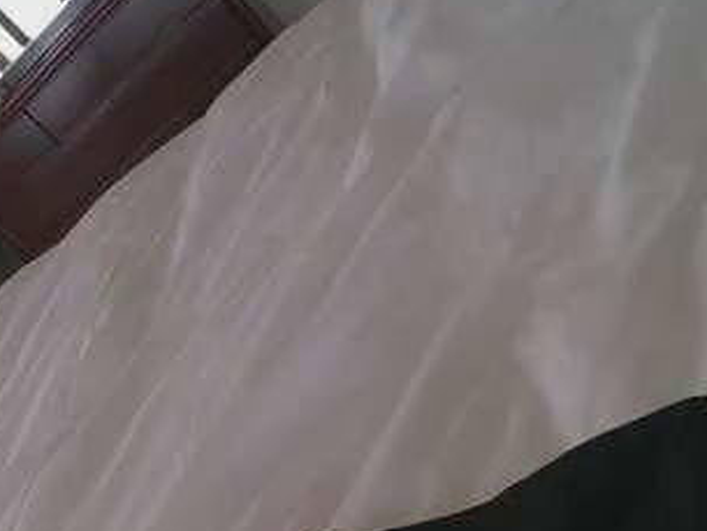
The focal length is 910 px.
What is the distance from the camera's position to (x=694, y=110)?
44.2cm

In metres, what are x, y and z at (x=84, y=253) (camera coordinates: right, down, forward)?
(-0.368, -0.017, 1.221)

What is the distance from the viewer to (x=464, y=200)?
54.4 cm

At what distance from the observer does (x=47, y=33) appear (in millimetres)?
3249

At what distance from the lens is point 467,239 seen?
1.670 ft

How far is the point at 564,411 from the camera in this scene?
356 mm

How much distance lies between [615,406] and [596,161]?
0.568 ft

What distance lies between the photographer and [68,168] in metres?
2.989

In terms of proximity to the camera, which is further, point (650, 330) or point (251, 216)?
point (251, 216)

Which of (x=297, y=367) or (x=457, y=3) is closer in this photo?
(x=297, y=367)

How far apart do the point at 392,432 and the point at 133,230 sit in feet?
2.551

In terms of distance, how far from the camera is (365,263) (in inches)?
22.43

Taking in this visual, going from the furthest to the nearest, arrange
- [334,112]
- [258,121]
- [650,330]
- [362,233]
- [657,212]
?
[258,121] > [334,112] > [362,233] > [657,212] > [650,330]

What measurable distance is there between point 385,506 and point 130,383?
0.371 m

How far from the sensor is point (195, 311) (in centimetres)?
73.0

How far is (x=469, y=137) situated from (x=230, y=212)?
13.46 inches

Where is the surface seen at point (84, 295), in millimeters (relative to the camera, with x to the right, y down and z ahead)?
(-313, 34, 1033)

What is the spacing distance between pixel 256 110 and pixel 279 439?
2.306 ft

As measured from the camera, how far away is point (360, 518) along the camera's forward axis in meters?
0.388

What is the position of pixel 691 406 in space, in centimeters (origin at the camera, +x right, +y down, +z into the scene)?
(10.2, 4.4, 29.1)

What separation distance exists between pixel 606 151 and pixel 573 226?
0.152 feet

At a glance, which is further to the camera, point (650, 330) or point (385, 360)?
point (385, 360)

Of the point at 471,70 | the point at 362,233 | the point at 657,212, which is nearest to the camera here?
the point at 657,212
